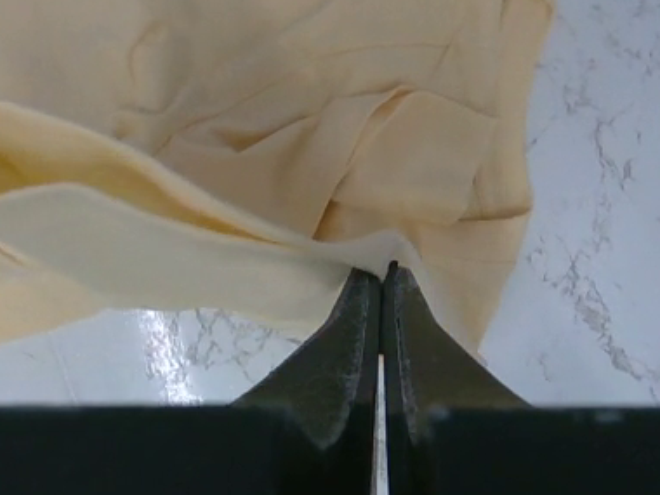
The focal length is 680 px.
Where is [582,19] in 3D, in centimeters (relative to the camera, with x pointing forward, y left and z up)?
(39.5, -15.5, 14.0)

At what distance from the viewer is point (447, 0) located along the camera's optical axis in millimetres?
395

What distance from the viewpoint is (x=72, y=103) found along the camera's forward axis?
0.407m

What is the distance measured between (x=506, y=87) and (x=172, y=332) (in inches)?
9.92

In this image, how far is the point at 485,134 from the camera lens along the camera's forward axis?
40.6cm

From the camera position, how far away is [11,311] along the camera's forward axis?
16.79 inches

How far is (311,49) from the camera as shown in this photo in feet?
1.315

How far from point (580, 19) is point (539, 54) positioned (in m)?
0.034

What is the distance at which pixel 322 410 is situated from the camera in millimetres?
79

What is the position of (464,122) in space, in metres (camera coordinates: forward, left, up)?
(0.405, -0.082, 0.077)

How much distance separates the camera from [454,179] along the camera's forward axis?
0.410 metres

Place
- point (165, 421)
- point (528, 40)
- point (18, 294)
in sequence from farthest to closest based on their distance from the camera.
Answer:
point (18, 294) > point (528, 40) > point (165, 421)

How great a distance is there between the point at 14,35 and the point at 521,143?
0.308 meters

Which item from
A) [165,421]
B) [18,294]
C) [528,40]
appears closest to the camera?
[165,421]

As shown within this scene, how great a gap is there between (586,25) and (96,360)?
362mm

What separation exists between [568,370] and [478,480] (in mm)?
425

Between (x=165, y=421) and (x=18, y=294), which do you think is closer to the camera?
(x=165, y=421)

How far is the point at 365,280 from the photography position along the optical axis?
0.451ft

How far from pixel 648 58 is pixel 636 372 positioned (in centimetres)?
20.0

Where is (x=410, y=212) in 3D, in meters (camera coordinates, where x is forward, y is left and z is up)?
(0.413, -0.050, 0.022)

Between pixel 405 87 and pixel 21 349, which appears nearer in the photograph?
pixel 405 87

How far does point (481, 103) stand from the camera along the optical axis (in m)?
0.403

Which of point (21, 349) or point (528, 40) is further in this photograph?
point (21, 349)
